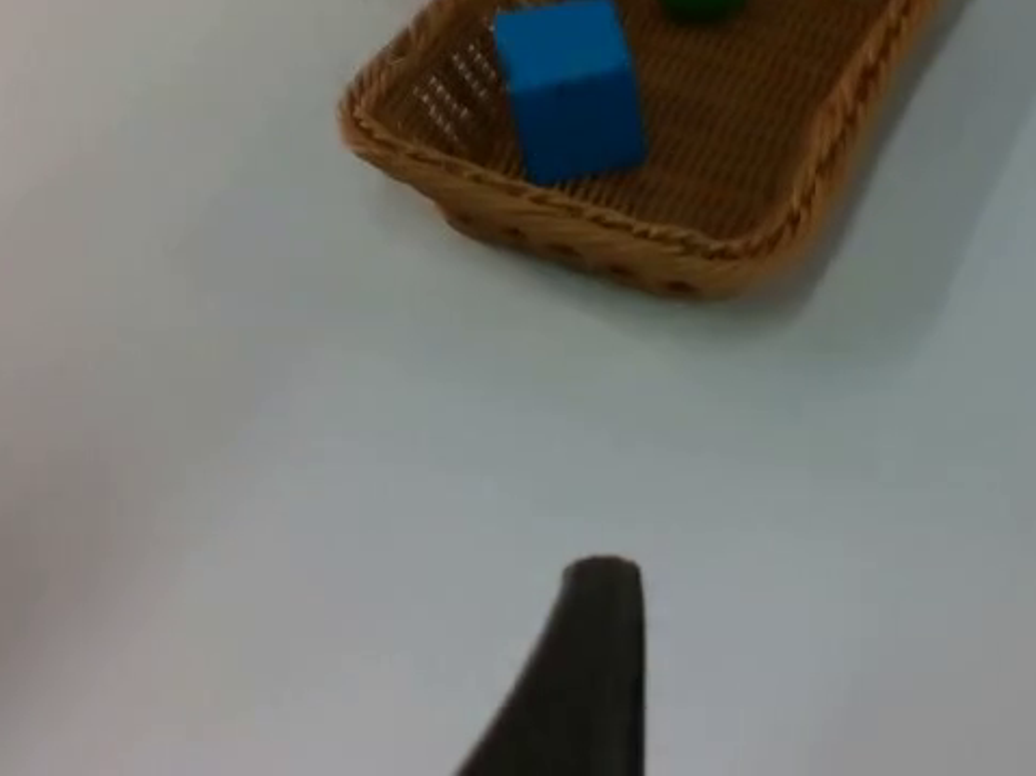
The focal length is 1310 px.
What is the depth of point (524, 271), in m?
0.530
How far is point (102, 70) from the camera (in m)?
0.643
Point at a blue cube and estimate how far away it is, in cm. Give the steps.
Pixel: (565, 52)
Endpoints: (553, 6), (591, 174)
Span in the image = √((591 − 553)² + (174 − 6)²) = 172 px
Real span ≈ 6.8 cm
Distance from the camera = focal length × real span / span in the image = 1310 × 6.8 / 172 = 51.8 cm
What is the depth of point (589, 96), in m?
0.505
